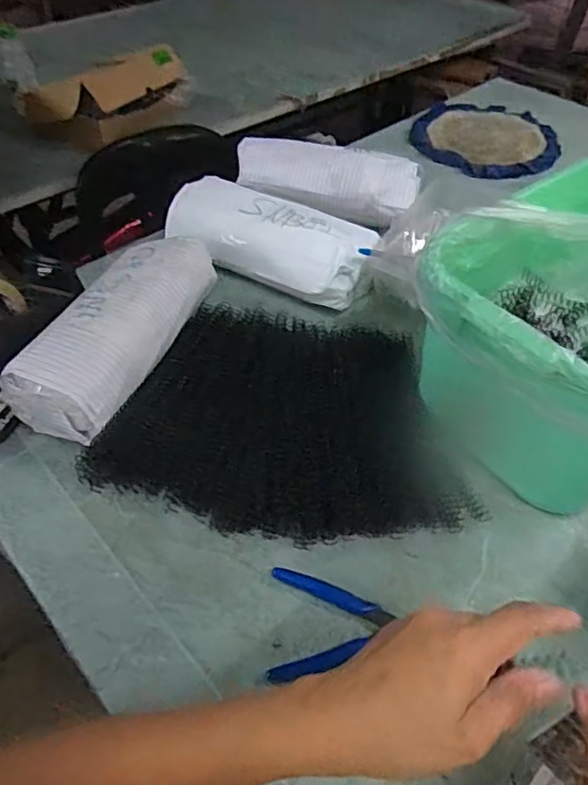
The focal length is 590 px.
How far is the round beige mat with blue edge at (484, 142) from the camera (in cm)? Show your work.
Edge pixels: (408, 137), (561, 147)
Actual size ≈ 27.3 cm
Apparent size = sqrt((561 - 408)^2 + (147 - 137)^2) = 153 px
Depth = focal length * actual size / apparent size = 590 * 27.3 / 153 = 105.3 cm
